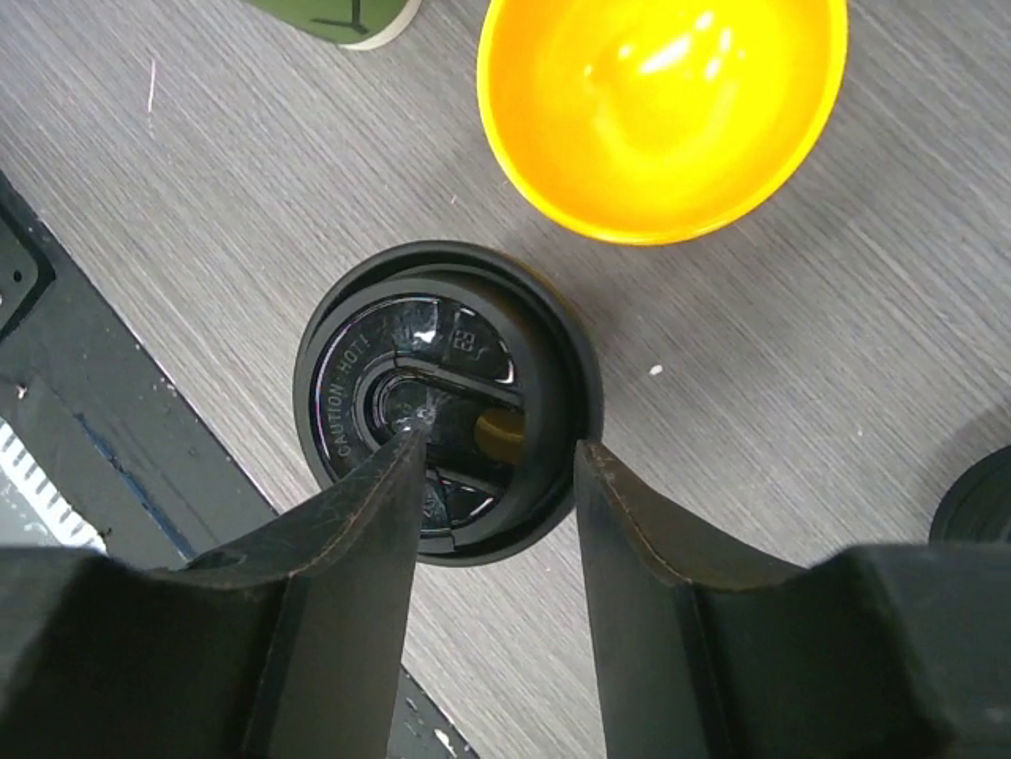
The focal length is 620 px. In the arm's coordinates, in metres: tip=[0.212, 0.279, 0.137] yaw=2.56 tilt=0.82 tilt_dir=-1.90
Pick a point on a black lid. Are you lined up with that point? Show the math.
Black lid: pixel (439, 339)
Where the gripper would land if it went straight down: (502, 449)
Error right in the picture: about -0.015 m
Error up in the picture: about 0.027 m
Picture right, in the arm's axes = (cos(yaw), sin(yaw)) = (cos(2.56), sin(2.56)) = (-0.836, 0.549)
Picture up, in the arm's axes = (-sin(yaw), cos(yaw)) = (-0.549, -0.836)
Move = error right * picture right + error up * picture up = -0.015 * (-0.836, 0.549) + 0.027 * (-0.549, -0.836) = (-0.002, -0.031) m
Target = tip + move = (0.212, 0.279) + (-0.002, -0.031) = (0.210, 0.248) m
Distance to move = sqrt((-0.002)^2 + (-0.031)^2) = 0.031 m
Lined up (within 0.02 m)? 0.031 >= 0.02, so no
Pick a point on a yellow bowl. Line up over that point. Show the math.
Yellow bowl: pixel (643, 119)
Where the gripper would land if it went straight down: (502, 449)
Error right in the picture: about 0.028 m
Error up in the picture: about 0.106 m
Picture right, in the arm's axes = (cos(yaw), sin(yaw)) = (cos(2.56), sin(2.56)) = (-0.836, 0.549)
Picture up, in the arm's axes = (-sin(yaw), cos(yaw)) = (-0.549, -0.836)
Move = error right * picture right + error up * picture up = 0.028 * (-0.836, 0.549) + 0.106 * (-0.549, -0.836) = (-0.082, -0.073) m
Target = tip + move = (0.212, 0.279) + (-0.082, -0.073) = (0.130, 0.206) m
Distance to move = sqrt((-0.082)^2 + (-0.073)^2) = 0.110 m
Lined up to begin with (within 0.02 m)? 0.110 >= 0.02, so no
